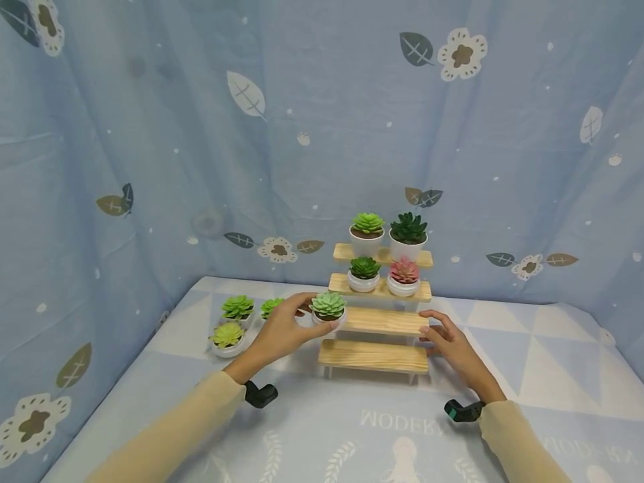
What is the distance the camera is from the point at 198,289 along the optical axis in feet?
2.67

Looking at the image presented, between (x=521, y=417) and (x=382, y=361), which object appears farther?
(x=382, y=361)

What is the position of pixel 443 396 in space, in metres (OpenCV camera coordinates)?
(0.225, 0.320, 0.563)

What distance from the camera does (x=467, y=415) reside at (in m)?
0.48

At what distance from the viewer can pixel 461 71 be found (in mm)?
493

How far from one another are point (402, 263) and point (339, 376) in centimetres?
26.7

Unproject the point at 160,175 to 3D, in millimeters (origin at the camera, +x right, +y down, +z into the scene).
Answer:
(-302, -138, 652)

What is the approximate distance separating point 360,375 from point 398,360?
3.46 inches

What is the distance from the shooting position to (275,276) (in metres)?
0.84

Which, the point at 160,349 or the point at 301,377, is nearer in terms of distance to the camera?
the point at 301,377

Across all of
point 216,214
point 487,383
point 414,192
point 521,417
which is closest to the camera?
point 521,417

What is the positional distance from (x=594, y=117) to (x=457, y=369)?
22.01 inches

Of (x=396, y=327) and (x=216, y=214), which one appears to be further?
(x=216, y=214)

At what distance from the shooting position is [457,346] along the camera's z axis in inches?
20.94

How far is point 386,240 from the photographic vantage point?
62.4 cm

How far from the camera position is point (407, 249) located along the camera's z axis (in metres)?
0.59

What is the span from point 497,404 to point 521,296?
17.82 inches

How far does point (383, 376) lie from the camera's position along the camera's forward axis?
60.0 centimetres

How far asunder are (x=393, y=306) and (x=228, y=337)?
375mm

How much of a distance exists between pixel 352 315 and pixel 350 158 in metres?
0.34

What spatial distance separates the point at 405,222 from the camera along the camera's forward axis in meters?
0.57

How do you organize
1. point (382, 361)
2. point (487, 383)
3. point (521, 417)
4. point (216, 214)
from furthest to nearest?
point (216, 214) → point (382, 361) → point (487, 383) → point (521, 417)

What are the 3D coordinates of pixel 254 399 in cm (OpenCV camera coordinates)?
(-9.7, 25.6, 48.1)
